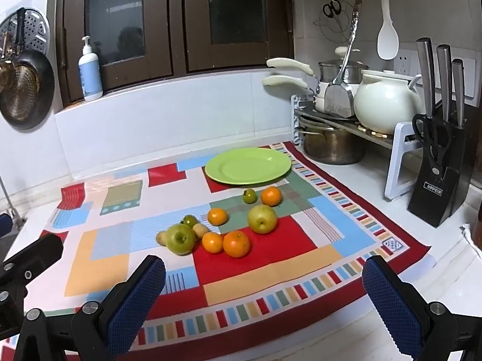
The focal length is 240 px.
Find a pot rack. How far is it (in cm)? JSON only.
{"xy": [342, 128], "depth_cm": 53.3}
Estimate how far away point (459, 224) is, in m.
0.371
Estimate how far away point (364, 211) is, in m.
0.442
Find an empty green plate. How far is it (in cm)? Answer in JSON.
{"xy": [248, 165], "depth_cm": 64.0}
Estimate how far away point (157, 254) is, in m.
0.360
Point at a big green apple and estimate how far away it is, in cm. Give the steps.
Location: (180, 238)
Opposite edges: (172, 225), (188, 254)
Apparent span = √((188 - 172)² + (254 - 225)²) = 33 px
Actual span ≈ 5.1 cm
Distance = focal length · actual span / apparent span = 240 · 5.1 / 33 = 37.1 cm
